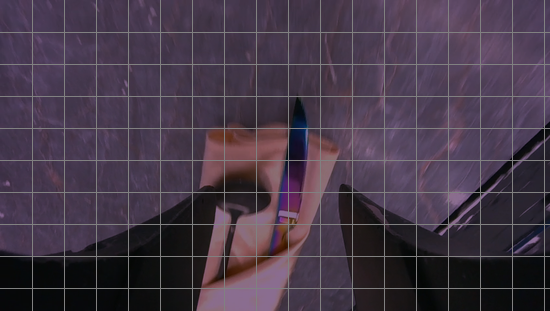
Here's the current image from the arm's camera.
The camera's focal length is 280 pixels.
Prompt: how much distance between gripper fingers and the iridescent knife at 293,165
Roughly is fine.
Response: 76 mm.

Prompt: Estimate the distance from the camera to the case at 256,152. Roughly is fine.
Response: 214 mm.

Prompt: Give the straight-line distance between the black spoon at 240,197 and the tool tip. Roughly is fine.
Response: 87 mm.

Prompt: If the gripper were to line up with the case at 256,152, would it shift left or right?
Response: Left.

